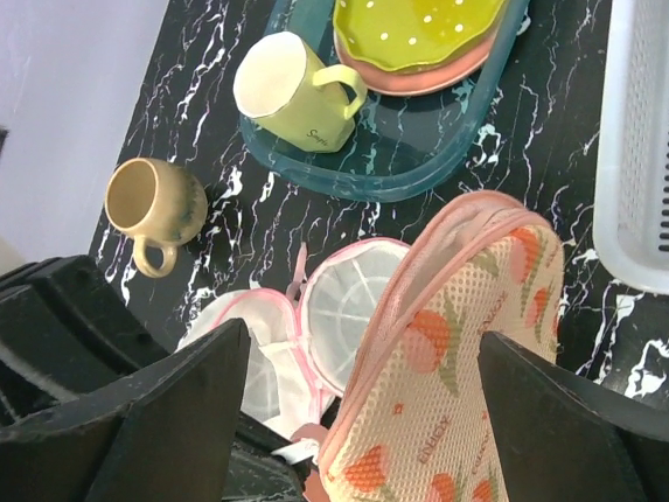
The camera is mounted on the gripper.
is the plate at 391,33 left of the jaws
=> no
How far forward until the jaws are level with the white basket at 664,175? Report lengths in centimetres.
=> roughly 21.5 cm
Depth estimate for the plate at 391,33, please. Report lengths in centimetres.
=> roughly 47.0 cm
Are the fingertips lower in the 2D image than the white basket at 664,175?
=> yes
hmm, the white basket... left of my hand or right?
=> right
